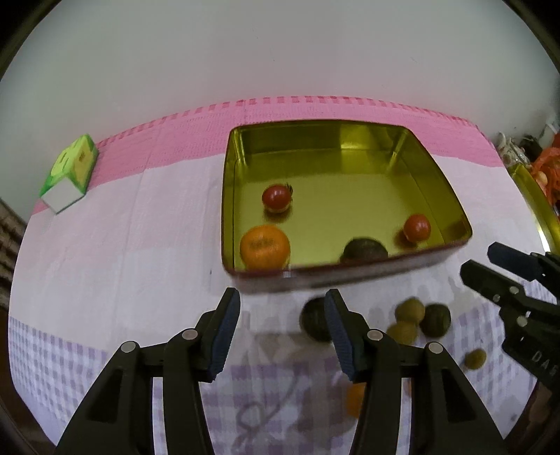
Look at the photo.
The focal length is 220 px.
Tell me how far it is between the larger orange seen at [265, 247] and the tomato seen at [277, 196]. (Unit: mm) 59 mm.
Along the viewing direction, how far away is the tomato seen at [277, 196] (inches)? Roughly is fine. 8 in.
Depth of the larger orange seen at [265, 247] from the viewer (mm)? 166 mm.
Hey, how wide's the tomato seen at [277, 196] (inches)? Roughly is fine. 1 in.
